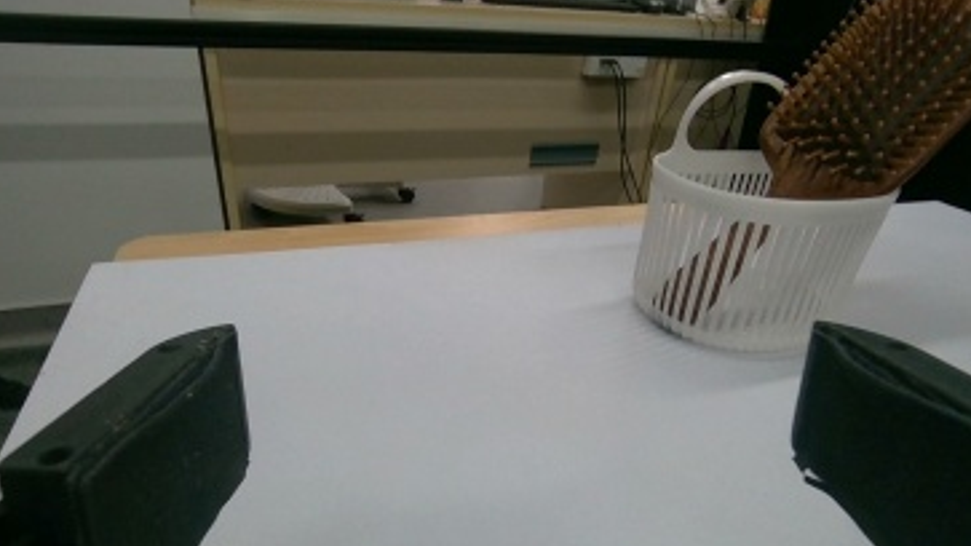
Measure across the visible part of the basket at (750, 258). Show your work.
Actual span ≈ 12.8 cm
Opposite edges: (654, 161), (849, 283)
Span in pixels = √((849 − 654)² + (283 − 161)²) = 230 px
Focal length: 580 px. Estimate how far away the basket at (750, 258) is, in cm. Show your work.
Distance from the camera = focal length × actual span ÷ span in pixels = 580 × 12.8 ÷ 230 = 32.3 cm
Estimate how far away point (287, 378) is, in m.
0.292
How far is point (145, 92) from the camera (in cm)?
118.5
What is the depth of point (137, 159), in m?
1.240
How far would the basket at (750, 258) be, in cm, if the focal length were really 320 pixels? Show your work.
Distance from the camera = focal length × actual span ÷ span in pixels = 320 × 12.8 ÷ 230 = 17.8 cm
